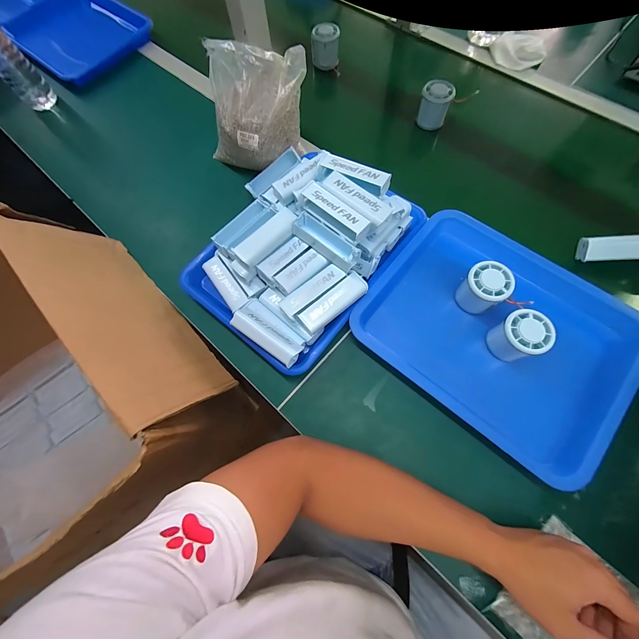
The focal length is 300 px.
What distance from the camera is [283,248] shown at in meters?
0.425

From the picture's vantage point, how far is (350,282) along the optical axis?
0.404m

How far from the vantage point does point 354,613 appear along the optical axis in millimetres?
297

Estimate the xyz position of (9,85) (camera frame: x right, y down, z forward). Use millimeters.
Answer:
(-650, -491, 621)

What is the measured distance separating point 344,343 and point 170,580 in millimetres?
306

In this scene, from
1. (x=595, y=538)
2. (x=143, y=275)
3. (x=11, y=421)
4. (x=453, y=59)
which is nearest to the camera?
(x=595, y=538)

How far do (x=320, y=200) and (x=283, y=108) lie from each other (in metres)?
0.195

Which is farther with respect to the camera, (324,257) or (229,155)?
(229,155)

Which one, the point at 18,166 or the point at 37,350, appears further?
the point at 18,166

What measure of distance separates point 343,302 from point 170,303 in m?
0.277

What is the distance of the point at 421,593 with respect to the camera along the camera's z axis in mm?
445

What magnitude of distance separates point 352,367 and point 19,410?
0.707 meters

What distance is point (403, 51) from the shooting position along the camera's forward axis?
72.9cm

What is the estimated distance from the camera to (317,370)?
1.382 ft

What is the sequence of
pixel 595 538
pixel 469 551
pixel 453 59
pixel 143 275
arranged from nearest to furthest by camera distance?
pixel 469 551, pixel 595 538, pixel 143 275, pixel 453 59

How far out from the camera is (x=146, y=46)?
69.9 cm

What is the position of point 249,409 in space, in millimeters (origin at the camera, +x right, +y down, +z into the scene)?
(-154, 198, 652)

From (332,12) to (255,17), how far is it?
0.963 m

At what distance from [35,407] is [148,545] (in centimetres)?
63.5

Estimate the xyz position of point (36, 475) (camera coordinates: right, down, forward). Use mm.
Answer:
(-320, 176, 334)

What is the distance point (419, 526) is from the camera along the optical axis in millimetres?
319

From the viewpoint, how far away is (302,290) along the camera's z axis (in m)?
0.407
